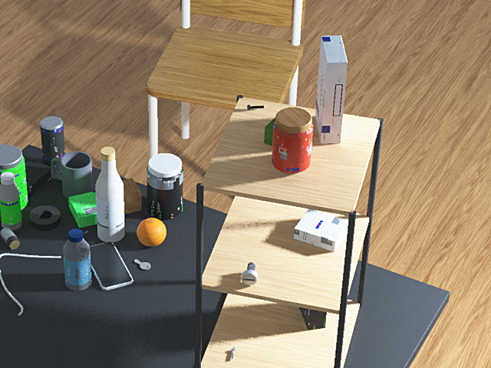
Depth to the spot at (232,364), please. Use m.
2.75
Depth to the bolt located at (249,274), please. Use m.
2.57
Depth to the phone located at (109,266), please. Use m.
2.97
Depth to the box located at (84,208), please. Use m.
3.09
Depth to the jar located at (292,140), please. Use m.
2.42
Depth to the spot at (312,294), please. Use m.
2.57
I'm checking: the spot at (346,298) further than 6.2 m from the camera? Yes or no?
no
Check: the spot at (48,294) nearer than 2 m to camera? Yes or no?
no
